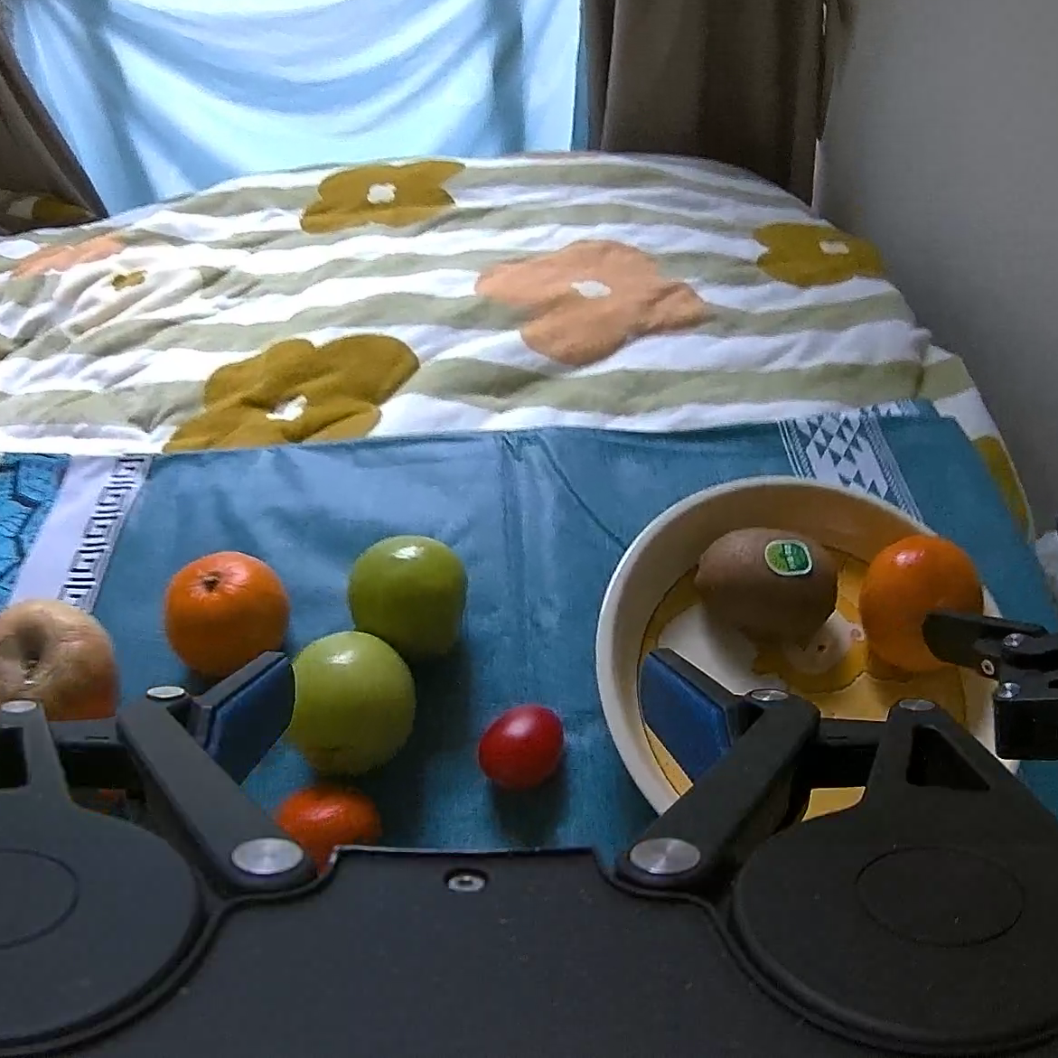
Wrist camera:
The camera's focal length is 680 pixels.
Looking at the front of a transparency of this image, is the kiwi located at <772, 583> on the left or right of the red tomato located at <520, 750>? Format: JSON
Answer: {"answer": "right"}
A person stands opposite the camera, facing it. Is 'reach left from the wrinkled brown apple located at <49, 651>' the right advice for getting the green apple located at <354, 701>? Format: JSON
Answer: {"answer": "yes"}
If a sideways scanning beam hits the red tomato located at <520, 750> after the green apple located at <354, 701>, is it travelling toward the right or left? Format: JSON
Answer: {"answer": "right"}
